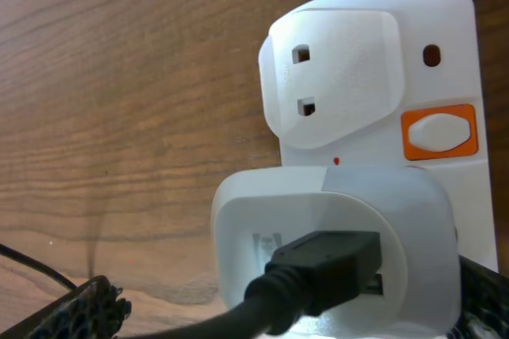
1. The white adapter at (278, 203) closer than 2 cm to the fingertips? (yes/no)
No.
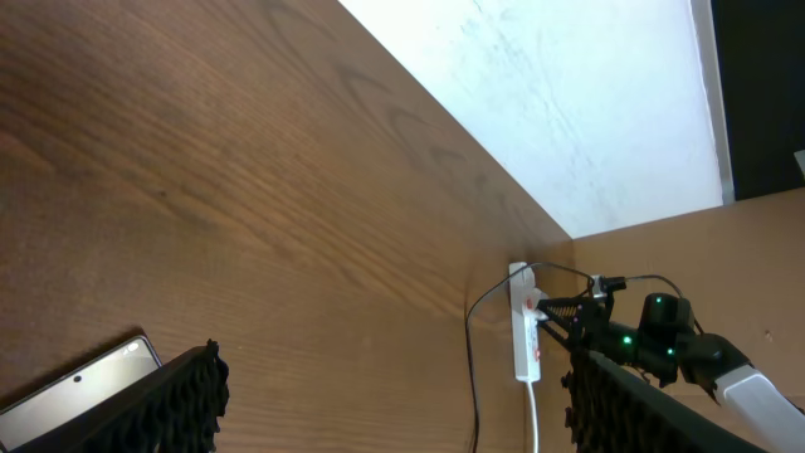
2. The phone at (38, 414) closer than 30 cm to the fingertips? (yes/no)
Yes.
